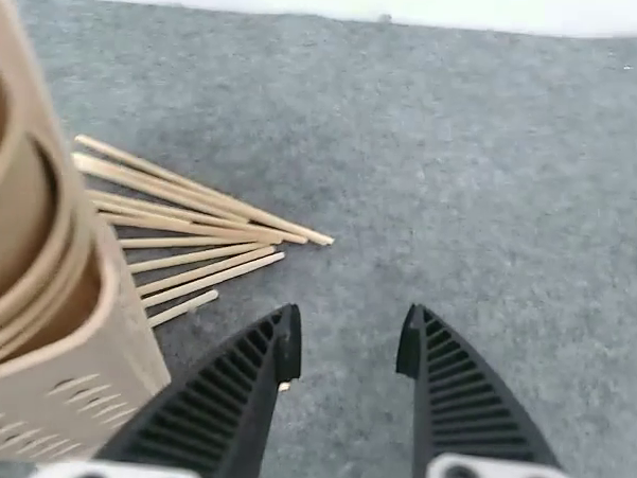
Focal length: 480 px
[request] Given the point at (181, 134) and the point at (530, 410), return the one closer to the camera.
[reply] the point at (530, 410)
[request] Which is nearer to us in this shot, the point at (180, 299) or the point at (582, 187)?
[reply] the point at (180, 299)
[request] Tell me how far it is between the point at (49, 73) and the point at (530, 410). [inches] Round it.
[reply] approximately 16in
[request] How far is it from the point at (316, 107) over to the point at (180, 299) in inches? Round it.
[reply] approximately 7in
[request] The point at (181, 134) to the point at (494, 211), how far in inches? Round it.
[reply] approximately 9in
[request] What's the camera's distance to the point at (316, 107) in inches? Round it.
[reply] approximately 15in
[request] i need the depth for the point at (49, 73)
[inches] Round it.
[reply] approximately 15in
